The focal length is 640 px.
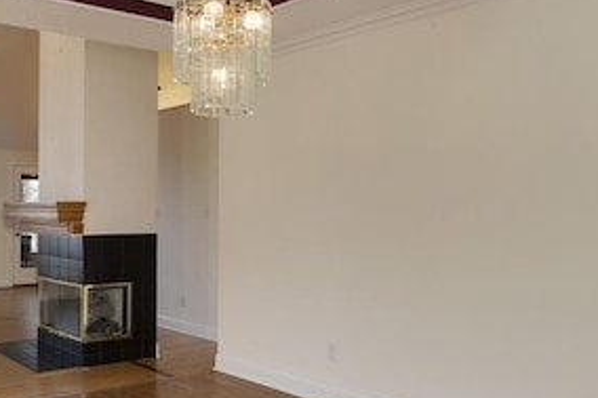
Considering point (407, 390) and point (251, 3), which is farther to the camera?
point (407, 390)

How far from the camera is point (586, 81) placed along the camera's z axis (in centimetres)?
348

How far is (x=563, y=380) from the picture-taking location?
3.52 m

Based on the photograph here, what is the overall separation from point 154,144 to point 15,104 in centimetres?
406

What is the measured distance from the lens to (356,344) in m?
4.43

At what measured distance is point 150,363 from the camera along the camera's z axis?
18.5 ft

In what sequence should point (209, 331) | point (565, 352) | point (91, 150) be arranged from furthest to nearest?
point (209, 331)
point (91, 150)
point (565, 352)

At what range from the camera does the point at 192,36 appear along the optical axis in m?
2.59

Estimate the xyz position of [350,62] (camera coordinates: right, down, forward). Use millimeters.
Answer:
(329, -948, 4518)

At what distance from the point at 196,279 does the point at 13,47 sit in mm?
3598

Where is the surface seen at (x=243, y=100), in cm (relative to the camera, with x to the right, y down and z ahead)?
(-25, -42, 270)

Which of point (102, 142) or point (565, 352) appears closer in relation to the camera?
point (565, 352)

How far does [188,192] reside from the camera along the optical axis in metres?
6.93

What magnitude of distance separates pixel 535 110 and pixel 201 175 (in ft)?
12.8

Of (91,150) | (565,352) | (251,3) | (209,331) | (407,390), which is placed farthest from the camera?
(209,331)

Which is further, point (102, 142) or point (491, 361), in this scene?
point (102, 142)

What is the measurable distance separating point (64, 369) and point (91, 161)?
1.85 meters

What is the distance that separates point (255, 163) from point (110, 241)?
163 cm

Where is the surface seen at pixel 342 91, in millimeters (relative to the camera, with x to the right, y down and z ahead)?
(275, -754, 4573)

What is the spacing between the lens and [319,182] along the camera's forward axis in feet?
15.4

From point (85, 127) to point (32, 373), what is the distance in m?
2.20

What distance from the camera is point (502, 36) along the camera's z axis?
379 centimetres

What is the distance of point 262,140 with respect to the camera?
202 inches
